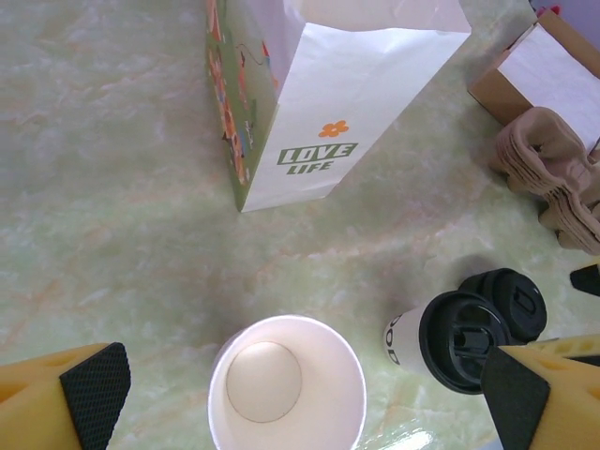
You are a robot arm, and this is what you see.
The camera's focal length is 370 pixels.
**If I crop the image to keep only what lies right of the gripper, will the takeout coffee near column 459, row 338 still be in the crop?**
yes

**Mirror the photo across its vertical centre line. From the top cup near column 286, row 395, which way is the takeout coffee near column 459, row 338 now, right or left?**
left

